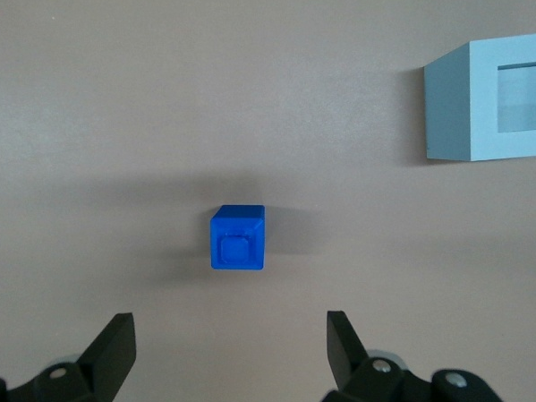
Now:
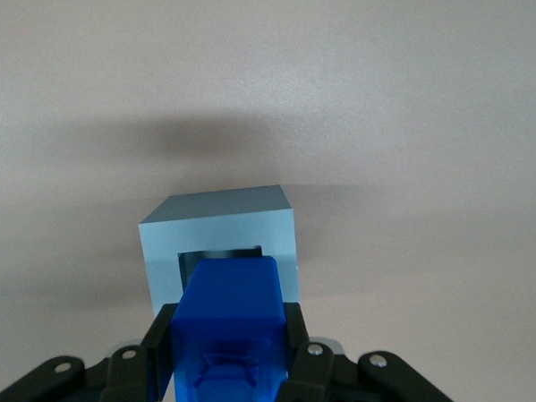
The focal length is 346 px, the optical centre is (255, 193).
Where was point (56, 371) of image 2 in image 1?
on the gripper
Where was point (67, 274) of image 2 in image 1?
[330, 133]
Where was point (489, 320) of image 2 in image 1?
out of view
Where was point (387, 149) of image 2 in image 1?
out of view
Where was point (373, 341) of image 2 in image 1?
out of view
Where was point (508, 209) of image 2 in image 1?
out of view
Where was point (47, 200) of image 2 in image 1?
[324, 67]
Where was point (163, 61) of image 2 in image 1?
out of view
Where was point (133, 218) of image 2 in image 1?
[393, 84]
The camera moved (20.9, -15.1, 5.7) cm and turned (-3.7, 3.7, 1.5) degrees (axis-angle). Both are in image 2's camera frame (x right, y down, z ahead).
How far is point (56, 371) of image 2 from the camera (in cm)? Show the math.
Same point in image 1: it moves with the camera, so can't triangulate
Depth ≈ 9.8 cm
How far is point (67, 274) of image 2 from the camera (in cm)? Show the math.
Same point in image 1: (330, 133)
Lens distortion: small
With the camera's turn undone = (330, 133) rotated by (3.7, -3.7, -1.5) degrees = (306, 109)
Disparity in x = 306 - 67 = 239 px
Pixels from centre = 306 - 255 = 51 px
Depth = (focal length * move right - pixels from centre * move ahead) / disparity = (346 * 20.9 - 51 * 5.7) / 239 = (7231.4 - 290.7) / 239 = 6940.7 / 239 = 29.0 cm
